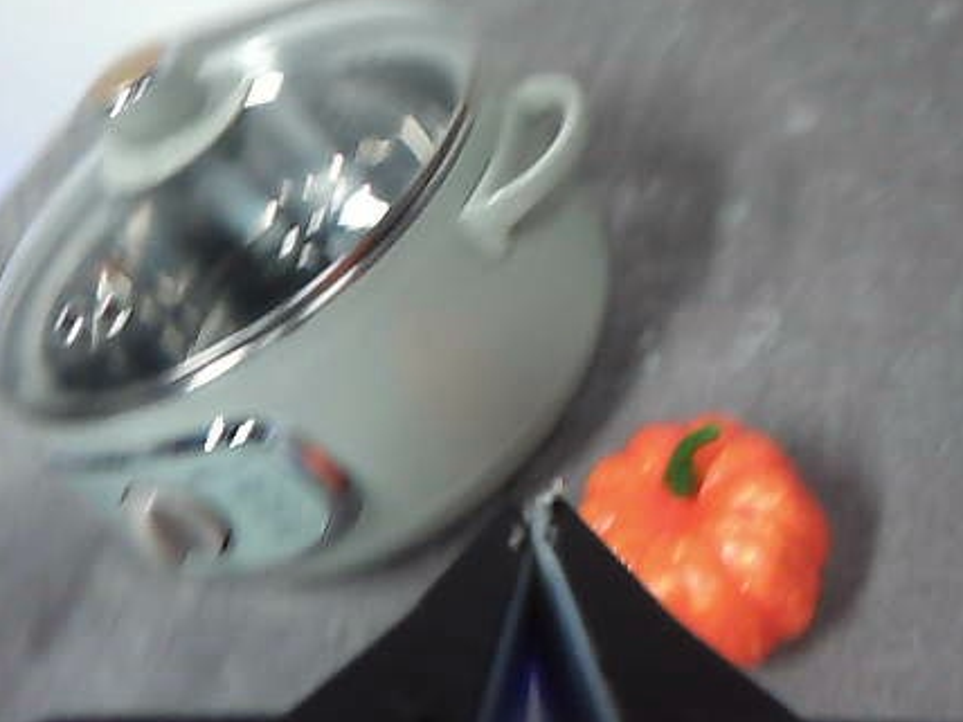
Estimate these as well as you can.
Suppose the gripper extends 0.073 m forward. Do the fingertips end up beyond the point level with the orange pumpkin? -> No.
If the goal is to move the gripper away from the orange pumpkin, is the correct sideways direction left or right? -> left
To place the orange pumpkin at the pot at pixel [295, 313], which direction across the image would it travel, left or right? -> left
To be placed on the pot at pixel [295, 313], does the orange pumpkin have to go down or up in the frame? -> up
